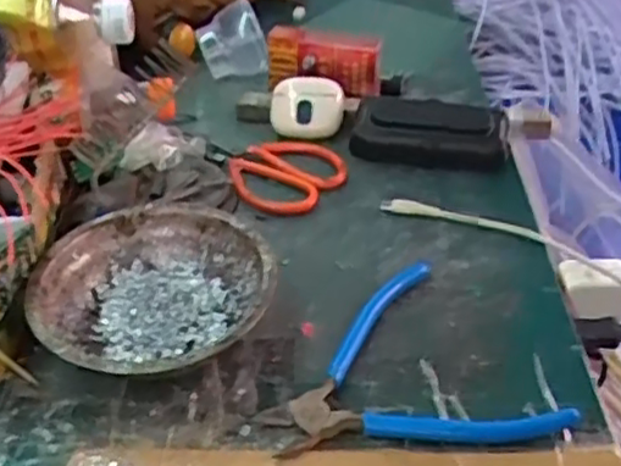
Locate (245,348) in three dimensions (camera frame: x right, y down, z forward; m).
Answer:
(-0.035, 0.063, 0.424)

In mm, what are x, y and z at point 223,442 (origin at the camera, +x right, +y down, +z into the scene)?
(-42, 102, 379)

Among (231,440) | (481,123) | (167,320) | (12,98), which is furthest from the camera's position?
(481,123)

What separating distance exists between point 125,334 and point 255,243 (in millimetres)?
88

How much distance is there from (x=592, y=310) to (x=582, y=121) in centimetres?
103.9

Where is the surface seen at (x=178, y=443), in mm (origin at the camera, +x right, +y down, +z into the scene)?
(-64, 102, 378)

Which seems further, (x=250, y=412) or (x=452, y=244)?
(x=452, y=244)

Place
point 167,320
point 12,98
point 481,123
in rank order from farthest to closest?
point 481,123
point 12,98
point 167,320

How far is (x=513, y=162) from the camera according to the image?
58.8 cm

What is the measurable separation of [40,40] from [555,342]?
37.3cm

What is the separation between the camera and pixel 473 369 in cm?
41.7

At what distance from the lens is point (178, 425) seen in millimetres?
388

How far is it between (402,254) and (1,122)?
25.1 centimetres

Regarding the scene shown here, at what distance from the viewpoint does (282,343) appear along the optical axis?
42.8cm

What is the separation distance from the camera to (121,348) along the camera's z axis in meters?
0.420

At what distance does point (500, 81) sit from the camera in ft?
5.149

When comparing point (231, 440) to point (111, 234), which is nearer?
point (231, 440)

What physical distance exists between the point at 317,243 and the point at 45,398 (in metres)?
0.189

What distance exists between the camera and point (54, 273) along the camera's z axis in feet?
1.393

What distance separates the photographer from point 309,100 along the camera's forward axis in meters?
0.600

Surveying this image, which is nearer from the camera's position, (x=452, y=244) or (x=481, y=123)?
(x=452, y=244)

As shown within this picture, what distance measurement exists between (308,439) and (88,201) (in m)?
0.223

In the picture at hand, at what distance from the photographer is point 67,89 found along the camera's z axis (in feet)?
1.754
